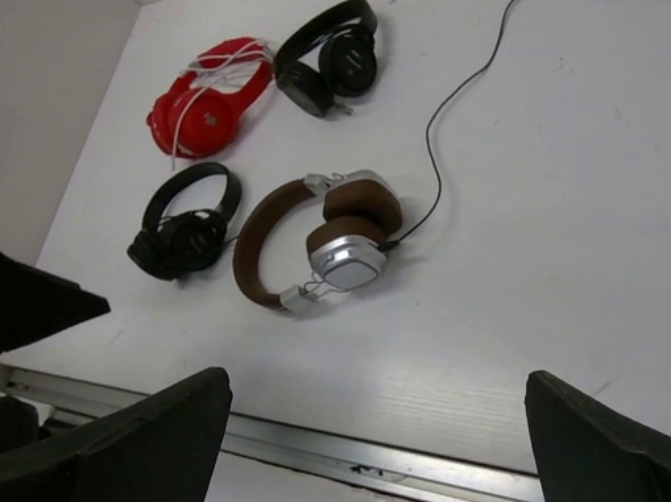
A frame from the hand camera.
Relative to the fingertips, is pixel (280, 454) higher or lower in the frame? lower
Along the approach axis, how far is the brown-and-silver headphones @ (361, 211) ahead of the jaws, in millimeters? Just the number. 319
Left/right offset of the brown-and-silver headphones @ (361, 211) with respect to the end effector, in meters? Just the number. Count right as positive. -0.029
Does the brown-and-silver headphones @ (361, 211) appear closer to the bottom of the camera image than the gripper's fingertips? no
